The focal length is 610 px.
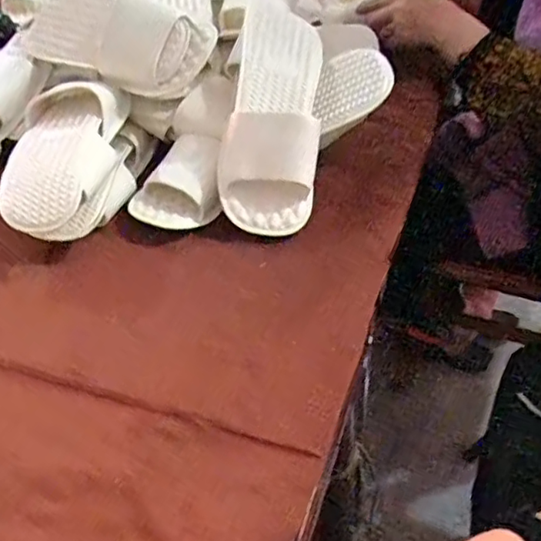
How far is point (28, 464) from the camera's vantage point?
46.4 centimetres

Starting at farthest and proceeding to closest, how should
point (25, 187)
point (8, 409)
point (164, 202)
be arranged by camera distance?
point (164, 202), point (25, 187), point (8, 409)

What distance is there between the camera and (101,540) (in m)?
0.42

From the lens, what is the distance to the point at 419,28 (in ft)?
2.76

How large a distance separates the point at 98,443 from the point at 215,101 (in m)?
0.40

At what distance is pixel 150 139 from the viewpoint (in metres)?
0.75

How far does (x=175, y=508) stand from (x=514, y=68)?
678mm

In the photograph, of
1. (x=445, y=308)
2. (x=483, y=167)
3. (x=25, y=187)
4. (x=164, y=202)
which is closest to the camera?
(x=25, y=187)

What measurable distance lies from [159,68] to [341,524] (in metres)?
0.83

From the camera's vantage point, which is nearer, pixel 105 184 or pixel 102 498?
pixel 102 498

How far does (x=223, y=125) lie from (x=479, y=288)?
2.335 ft

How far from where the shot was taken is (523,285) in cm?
115.2

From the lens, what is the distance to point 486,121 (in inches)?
34.95

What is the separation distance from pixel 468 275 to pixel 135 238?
722mm

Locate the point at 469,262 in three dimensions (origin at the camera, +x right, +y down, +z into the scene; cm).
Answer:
(36.2, -1.4, 113.0)

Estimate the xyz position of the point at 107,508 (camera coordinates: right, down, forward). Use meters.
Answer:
(-0.118, 0.172, 0.435)

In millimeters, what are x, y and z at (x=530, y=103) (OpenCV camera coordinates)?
(338, -217, 816)

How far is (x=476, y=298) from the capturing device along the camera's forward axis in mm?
1227

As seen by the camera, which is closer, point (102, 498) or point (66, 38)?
point (102, 498)

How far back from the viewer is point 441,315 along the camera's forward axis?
1229 mm

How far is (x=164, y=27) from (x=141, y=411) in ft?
1.36

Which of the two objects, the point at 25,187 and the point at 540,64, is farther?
the point at 540,64

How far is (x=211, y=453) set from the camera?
0.46m
